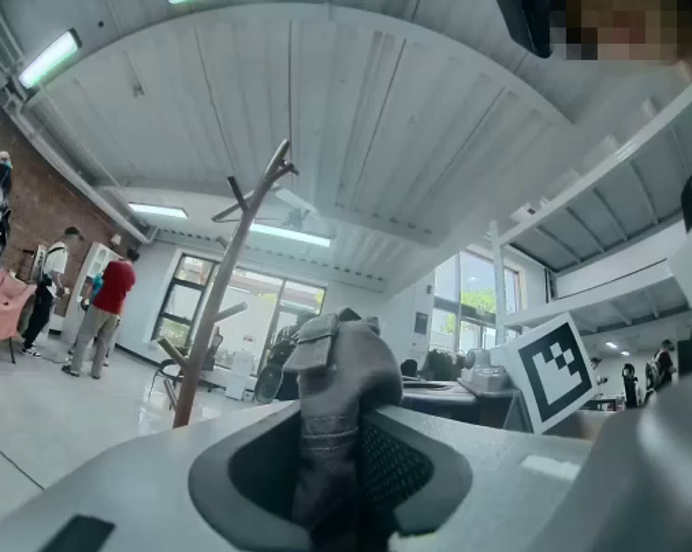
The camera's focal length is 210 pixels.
| depth of the thin branched pole @ (215, 299) | 0.38 metres |
| spatial distance pixel (275, 156) to the thin branched pole @ (215, 299) | 0.46 metres |
| closer one (pixel (406, 245), the cap @ (335, 417)) | The cap @ (335, 417) |
| pixel (356, 111) distance from viewpoint | 1.41 metres |
| camera-nearest of pixel (140, 239) and pixel (386, 211) | Pixel (386, 211) |
